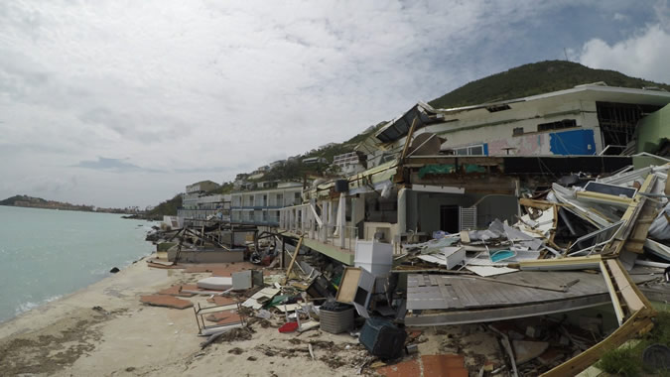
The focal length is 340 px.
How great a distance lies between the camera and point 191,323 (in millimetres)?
12648

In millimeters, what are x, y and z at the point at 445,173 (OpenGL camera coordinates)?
(3945, 551, -12250)

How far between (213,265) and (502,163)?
22707mm

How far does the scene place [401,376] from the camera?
21.9 feet

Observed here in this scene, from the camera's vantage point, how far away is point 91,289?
822 inches

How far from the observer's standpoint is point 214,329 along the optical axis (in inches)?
436

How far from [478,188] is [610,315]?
7.58 metres

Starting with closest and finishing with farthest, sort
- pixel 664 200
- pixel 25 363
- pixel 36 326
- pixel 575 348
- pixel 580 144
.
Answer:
pixel 575 348 → pixel 664 200 → pixel 25 363 → pixel 36 326 → pixel 580 144

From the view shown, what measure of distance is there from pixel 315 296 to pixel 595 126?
1534 centimetres

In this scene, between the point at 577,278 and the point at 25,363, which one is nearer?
the point at 577,278

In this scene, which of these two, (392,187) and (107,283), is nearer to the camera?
(392,187)

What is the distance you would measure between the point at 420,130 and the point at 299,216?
12893mm

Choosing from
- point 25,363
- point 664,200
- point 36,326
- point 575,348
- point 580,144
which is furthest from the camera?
point 580,144

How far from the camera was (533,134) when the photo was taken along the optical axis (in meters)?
17.3

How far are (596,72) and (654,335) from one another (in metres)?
76.6

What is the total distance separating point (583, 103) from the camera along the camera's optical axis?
16.5 meters

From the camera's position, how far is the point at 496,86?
2906 inches

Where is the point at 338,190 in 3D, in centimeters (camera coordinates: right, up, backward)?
(18, -11, -1533)

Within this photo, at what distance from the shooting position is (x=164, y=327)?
41.0 ft

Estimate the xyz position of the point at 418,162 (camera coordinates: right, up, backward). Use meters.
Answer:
(2.95, 0.93, -12.09)

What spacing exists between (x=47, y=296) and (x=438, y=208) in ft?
89.0

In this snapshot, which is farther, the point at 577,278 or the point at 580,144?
the point at 580,144

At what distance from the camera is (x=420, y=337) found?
26.4 ft
